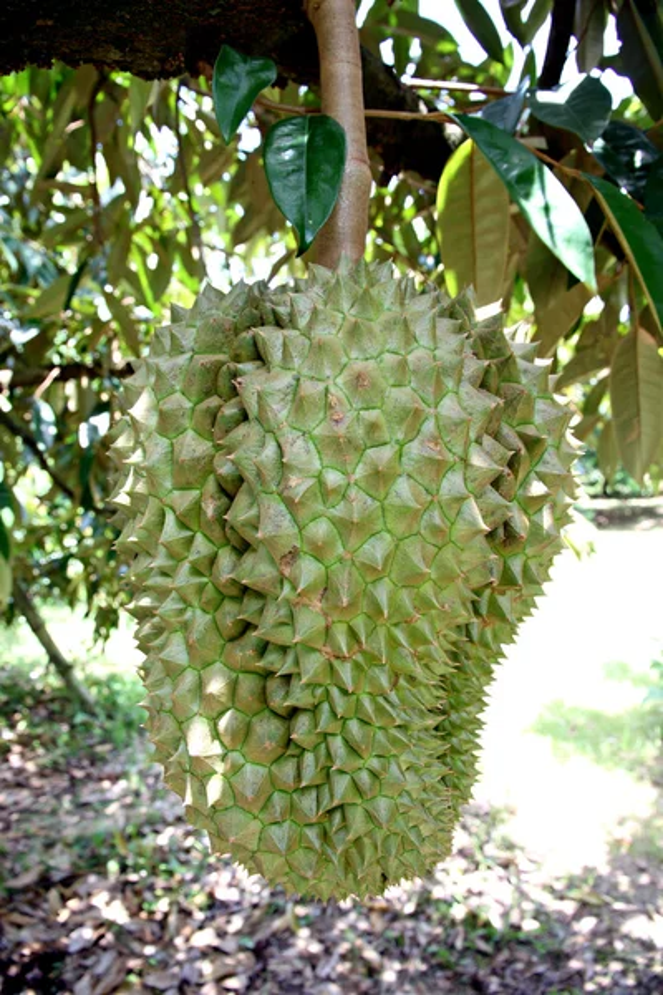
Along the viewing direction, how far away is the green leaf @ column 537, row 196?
613 mm
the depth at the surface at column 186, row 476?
611 mm
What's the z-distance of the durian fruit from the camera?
576 mm
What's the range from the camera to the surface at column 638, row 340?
888 mm
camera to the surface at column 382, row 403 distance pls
578 mm
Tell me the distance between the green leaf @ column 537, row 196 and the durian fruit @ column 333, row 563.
200 mm
